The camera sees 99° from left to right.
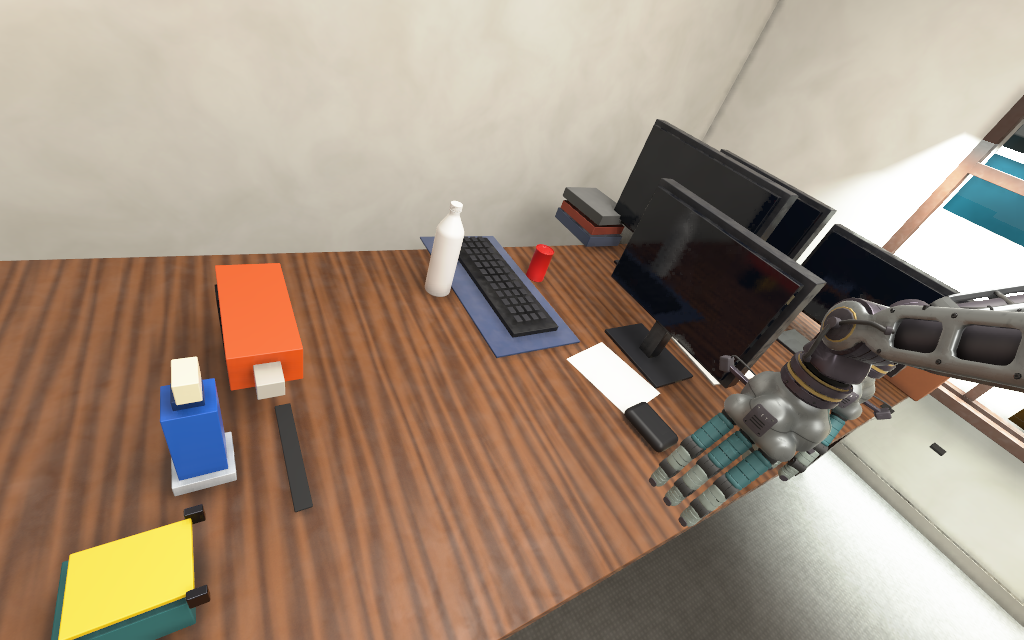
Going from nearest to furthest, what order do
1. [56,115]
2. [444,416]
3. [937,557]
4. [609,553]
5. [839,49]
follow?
1. [609,553]
2. [444,416]
3. [56,115]
4. [937,557]
5. [839,49]

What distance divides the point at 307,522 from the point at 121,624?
0.257 m

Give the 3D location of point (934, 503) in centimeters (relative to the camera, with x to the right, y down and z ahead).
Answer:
(214.1, 93.0, 221.7)

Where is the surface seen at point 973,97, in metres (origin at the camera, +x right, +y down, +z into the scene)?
(2.055, -0.991, 1.948)

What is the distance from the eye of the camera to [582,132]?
2499 millimetres

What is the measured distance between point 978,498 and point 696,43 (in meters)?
2.709

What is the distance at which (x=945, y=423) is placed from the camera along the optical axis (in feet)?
7.047

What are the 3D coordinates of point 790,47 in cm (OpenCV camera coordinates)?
(160.6, -157.1, 252.3)

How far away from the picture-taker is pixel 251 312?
0.834 meters

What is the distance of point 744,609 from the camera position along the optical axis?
5.488ft

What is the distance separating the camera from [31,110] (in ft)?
4.595

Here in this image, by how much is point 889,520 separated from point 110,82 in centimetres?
384.1

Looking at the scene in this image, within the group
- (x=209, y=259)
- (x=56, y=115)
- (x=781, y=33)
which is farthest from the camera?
(x=781, y=33)

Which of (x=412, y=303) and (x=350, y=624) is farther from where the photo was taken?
(x=412, y=303)

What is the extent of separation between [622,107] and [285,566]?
262.9 centimetres

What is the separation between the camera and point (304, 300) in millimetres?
1176

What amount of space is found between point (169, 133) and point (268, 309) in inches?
50.19

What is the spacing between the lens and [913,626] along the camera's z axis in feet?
6.002

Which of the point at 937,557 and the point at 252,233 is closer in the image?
the point at 252,233

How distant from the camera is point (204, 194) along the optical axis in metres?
1.793

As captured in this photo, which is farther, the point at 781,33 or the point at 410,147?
the point at 781,33

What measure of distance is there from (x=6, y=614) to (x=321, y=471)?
1.345ft

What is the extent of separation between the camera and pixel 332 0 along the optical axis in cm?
157.8
